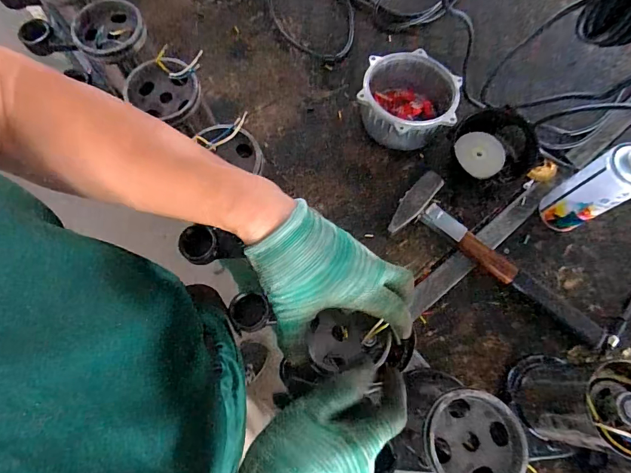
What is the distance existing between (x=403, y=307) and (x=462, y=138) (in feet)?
1.33

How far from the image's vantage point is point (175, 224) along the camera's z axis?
59.1cm

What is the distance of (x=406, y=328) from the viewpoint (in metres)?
0.36

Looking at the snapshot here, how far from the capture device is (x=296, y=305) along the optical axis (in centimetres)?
32.7

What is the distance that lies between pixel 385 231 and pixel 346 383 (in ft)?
1.07

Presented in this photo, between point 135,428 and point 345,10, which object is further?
point 345,10

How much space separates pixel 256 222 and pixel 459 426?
276 mm

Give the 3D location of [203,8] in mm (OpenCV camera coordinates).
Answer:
(-221, -450, 793)

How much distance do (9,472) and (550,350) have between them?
61.7cm

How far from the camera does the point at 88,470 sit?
0.21 meters

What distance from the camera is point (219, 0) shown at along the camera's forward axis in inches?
31.20

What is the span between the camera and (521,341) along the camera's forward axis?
1.900 feet

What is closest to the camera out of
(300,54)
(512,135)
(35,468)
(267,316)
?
(35,468)

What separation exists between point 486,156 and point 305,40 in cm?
39.9

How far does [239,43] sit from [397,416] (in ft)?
2.36

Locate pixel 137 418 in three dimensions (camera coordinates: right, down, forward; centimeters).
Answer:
(-11.7, 12.0, 26.4)

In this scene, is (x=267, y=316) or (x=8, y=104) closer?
(x=8, y=104)

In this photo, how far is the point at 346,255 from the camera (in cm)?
32.9

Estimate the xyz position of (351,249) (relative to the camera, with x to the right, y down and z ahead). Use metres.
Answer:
(0.031, 0.011, 0.341)

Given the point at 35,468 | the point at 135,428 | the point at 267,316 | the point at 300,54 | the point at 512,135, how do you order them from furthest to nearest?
1. the point at 300,54
2. the point at 512,135
3. the point at 267,316
4. the point at 135,428
5. the point at 35,468

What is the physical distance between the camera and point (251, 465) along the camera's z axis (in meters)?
0.28

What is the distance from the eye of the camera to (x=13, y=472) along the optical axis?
17.0cm

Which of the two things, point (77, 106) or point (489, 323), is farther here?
point (489, 323)
